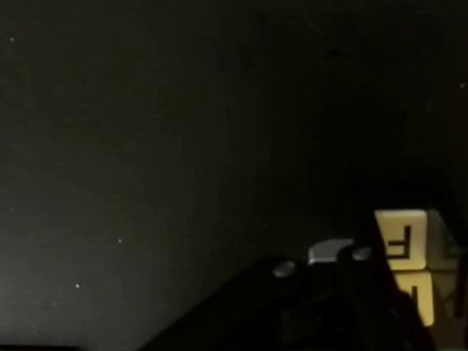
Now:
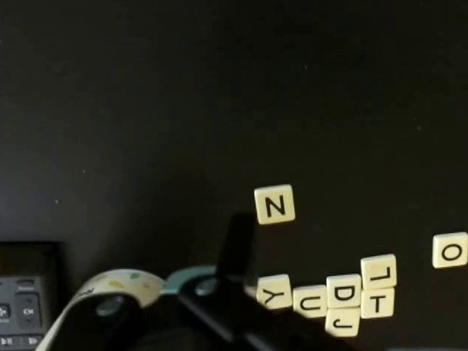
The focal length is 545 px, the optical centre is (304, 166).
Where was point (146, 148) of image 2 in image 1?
[212, 206]
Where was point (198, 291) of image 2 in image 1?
on the gripper
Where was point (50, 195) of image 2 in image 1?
[66, 277]
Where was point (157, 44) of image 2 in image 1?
[236, 49]
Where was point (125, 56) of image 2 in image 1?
[187, 66]
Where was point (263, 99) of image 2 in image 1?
[390, 134]
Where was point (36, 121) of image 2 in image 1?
[52, 164]
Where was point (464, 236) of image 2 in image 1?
out of view
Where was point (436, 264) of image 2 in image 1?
out of view
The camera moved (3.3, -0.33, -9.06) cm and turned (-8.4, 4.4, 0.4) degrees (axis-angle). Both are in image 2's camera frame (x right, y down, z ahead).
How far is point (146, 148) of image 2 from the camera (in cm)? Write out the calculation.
Same point in image 1: (212, 206)
Lens distortion: small
Corrected for the turn = (212, 206) rotated by (8.4, -4.4, -0.4) degrees = (168, 127)
Disparity in x = 168 - 146 = 22 px
Pixels from centre = 168 - 304 = -136 px
Depth = (focal length · move right - pixels from centre · move ahead) / disparity = (545 · 3.3 - (-136) · (-9.06)) / 22 = (1798.5 - 1232.16) / 22 = 566.34 / 22 = 25.7 cm
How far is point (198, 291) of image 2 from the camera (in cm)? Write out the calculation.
Same point in image 1: it moves with the camera, so can't triangulate
Depth ≈ 11.3 cm
